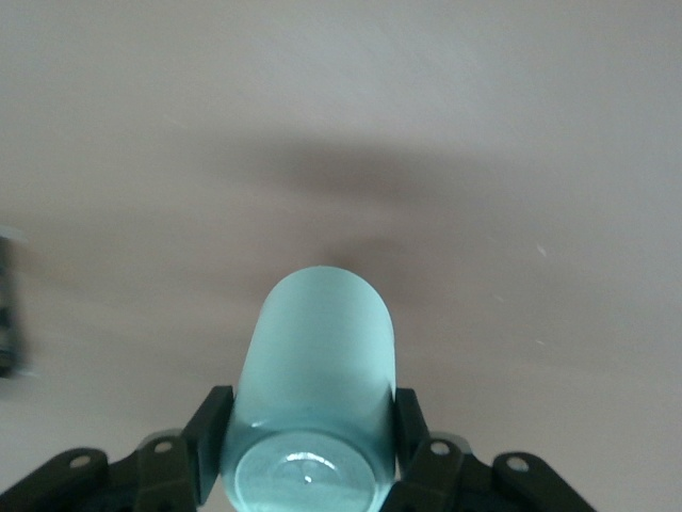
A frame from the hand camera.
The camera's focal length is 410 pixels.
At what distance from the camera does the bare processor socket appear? The camera can't see the bare processor socket from here.
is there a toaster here no
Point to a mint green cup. (x=317, y=396)
